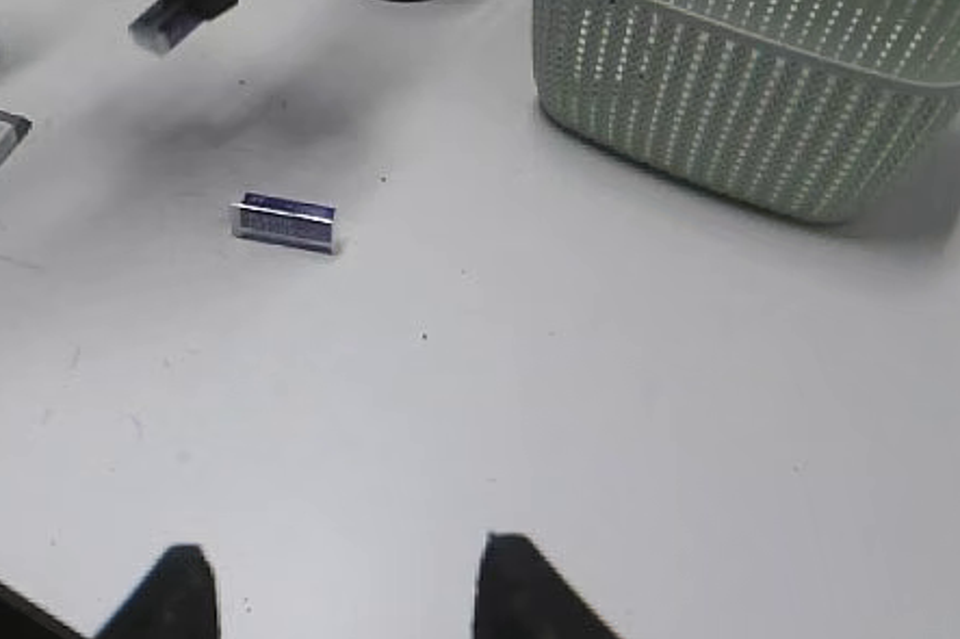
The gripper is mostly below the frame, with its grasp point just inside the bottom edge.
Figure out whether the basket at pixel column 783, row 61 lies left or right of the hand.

Right.

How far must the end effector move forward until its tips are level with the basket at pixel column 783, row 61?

34.8 cm.

